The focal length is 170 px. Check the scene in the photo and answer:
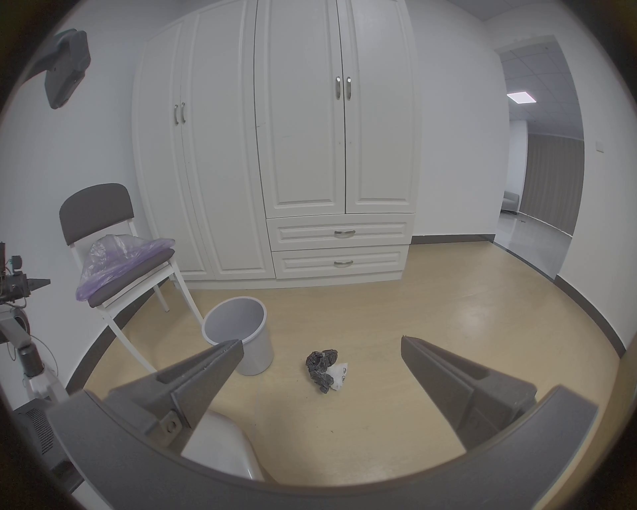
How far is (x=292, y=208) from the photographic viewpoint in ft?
2.701

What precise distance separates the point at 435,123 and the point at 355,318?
1.680 metres

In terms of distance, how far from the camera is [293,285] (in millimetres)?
1041

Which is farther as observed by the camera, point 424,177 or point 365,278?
point 424,177

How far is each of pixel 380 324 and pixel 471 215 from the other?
66.76 inches

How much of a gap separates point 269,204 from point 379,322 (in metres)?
0.787

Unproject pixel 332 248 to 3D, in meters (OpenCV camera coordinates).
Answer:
(0.078, -0.043, 0.927)

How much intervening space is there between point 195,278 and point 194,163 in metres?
0.706

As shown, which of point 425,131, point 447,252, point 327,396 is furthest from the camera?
point 447,252

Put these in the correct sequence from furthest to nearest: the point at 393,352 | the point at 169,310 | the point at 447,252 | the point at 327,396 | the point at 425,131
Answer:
the point at 447,252, the point at 425,131, the point at 169,310, the point at 393,352, the point at 327,396

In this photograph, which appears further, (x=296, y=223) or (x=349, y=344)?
(x=296, y=223)

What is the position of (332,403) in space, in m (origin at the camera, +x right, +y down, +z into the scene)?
(0.049, 0.490, 0.462)

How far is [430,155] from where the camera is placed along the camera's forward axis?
3.927 feet

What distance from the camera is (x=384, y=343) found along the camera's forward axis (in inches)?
26.35

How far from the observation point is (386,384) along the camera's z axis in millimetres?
502

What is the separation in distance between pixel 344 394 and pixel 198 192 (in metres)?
1.101

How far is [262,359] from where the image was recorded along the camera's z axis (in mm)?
536

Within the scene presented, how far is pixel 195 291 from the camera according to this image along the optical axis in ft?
3.342

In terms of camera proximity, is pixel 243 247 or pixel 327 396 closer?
pixel 327 396

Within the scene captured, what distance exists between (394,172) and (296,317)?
2.863 ft

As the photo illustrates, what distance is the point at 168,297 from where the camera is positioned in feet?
3.088

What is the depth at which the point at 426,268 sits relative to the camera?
1.171 metres

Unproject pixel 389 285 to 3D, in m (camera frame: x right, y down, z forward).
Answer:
(0.445, 0.185, 1.028)
